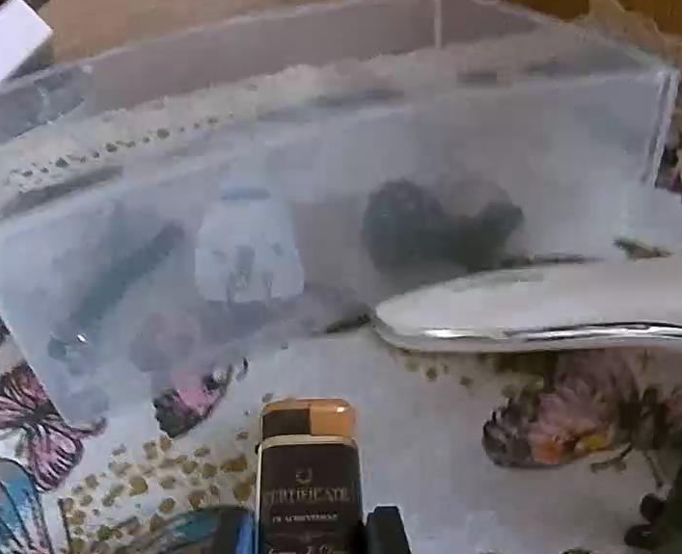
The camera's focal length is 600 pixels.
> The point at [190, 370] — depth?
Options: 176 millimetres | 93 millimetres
176 millimetres
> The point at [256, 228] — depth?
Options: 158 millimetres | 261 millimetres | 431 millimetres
158 millimetres
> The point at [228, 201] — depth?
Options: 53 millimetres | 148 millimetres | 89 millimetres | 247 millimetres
148 millimetres
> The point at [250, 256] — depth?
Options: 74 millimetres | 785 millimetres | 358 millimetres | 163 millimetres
163 millimetres
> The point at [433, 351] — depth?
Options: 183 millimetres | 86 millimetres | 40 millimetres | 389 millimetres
183 millimetres
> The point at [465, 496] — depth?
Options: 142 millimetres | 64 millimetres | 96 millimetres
142 millimetres
